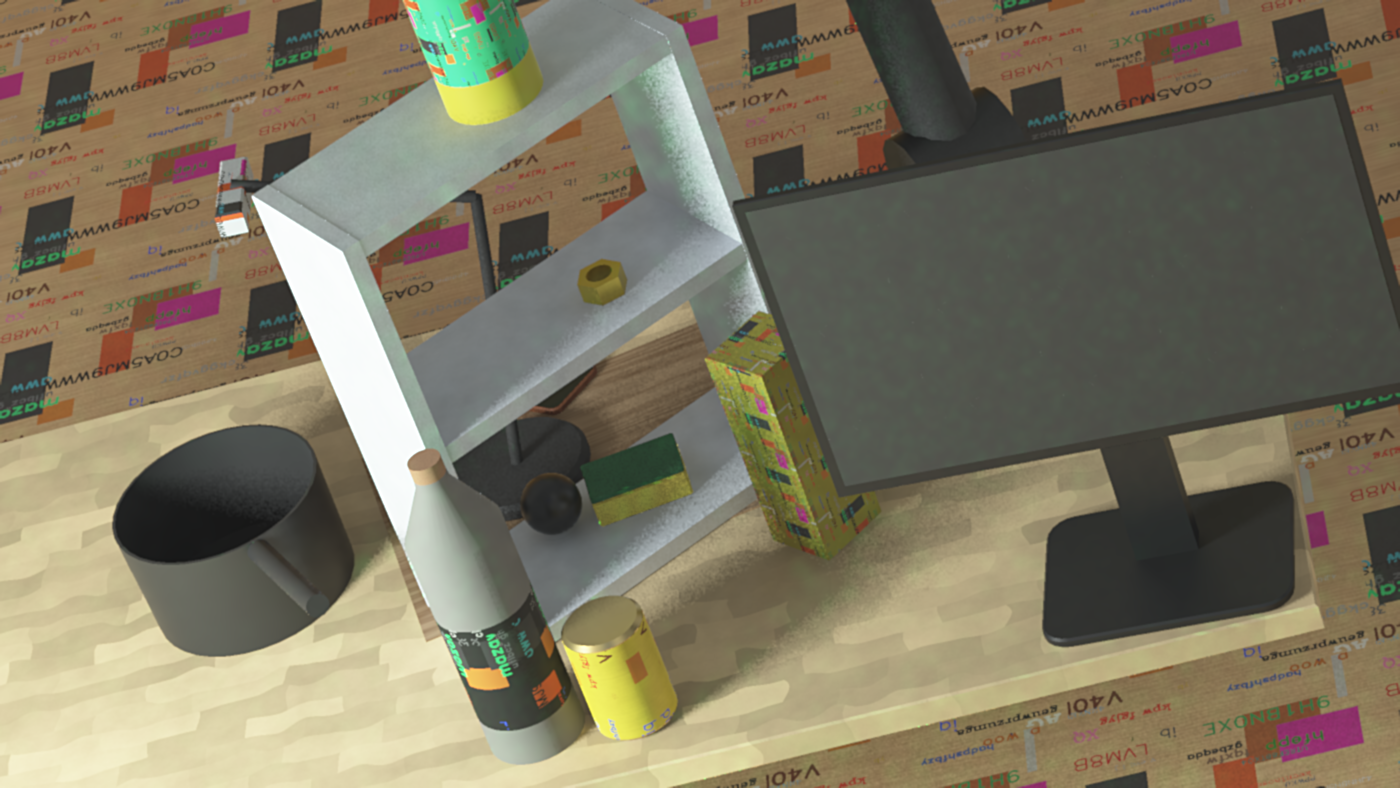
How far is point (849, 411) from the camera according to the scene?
4542 millimetres

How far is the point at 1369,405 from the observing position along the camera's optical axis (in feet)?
18.842

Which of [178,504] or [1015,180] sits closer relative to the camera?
[1015,180]

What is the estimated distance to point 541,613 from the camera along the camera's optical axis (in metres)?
4.631

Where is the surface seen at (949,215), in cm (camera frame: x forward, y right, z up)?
(440.9, 20.5, 14.7)

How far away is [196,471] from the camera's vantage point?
16.524ft

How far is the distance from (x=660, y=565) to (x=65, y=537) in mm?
662

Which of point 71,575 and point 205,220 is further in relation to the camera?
point 205,220

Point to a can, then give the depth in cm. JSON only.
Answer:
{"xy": [619, 667], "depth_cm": 460.5}

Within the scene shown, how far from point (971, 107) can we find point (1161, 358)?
0.461m

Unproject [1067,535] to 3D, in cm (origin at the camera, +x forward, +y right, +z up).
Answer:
(468.4, 32.1, -12.3)

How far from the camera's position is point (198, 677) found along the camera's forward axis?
16.146 ft

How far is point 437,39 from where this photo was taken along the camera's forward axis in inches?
179.70

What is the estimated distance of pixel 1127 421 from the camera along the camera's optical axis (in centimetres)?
452.4

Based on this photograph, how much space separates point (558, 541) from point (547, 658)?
269 millimetres

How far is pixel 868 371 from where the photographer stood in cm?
451.5

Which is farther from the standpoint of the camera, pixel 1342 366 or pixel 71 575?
pixel 71 575

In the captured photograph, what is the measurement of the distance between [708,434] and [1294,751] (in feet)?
2.532

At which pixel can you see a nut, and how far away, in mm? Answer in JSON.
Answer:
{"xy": [602, 282], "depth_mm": 4743}
